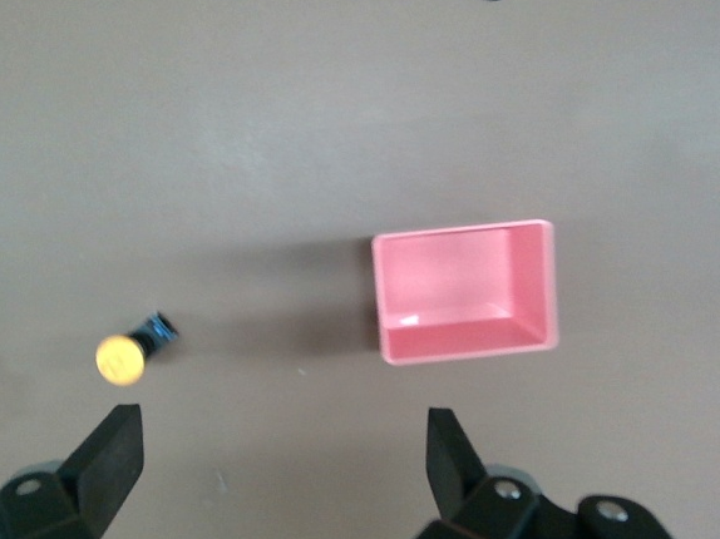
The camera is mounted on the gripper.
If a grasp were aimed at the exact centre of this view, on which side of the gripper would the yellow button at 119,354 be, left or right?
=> left
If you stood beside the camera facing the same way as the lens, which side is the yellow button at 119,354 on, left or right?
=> left
